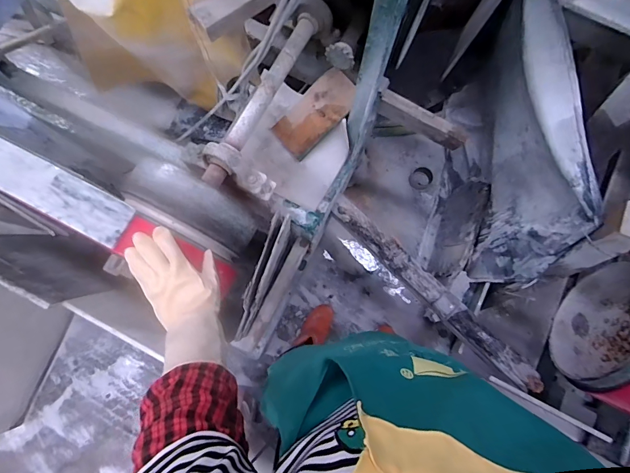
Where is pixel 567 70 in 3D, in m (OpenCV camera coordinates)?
(0.558, -0.366, 0.791)

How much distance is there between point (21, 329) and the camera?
1.09m

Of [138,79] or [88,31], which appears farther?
[138,79]

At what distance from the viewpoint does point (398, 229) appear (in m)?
1.36

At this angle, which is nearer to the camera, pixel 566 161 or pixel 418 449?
pixel 418 449

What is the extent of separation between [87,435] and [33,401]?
20.6cm

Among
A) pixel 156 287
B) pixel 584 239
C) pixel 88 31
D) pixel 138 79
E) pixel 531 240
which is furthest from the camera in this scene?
pixel 138 79

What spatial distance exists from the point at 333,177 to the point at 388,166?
51.4 cm

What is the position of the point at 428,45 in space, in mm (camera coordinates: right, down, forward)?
(439, -738, 1384)

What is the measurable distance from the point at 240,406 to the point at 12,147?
2.212 feet

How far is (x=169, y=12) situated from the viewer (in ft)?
2.57

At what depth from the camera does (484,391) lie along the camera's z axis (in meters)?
0.32

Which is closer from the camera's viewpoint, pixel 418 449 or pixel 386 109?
pixel 418 449

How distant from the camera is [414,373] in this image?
35.4 cm

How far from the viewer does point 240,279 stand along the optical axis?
1109 mm

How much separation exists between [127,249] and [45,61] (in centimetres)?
146.8

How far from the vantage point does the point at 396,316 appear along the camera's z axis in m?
1.30

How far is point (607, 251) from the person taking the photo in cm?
68.4

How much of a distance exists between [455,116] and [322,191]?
77.8 cm

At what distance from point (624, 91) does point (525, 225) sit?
35.7cm

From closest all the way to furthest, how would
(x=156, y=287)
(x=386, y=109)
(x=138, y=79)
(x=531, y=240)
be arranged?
(x=156, y=287)
(x=531, y=240)
(x=386, y=109)
(x=138, y=79)

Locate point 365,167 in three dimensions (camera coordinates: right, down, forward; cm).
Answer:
(20.4, -27.5, 144.0)

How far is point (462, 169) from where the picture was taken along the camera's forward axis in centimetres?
137.3
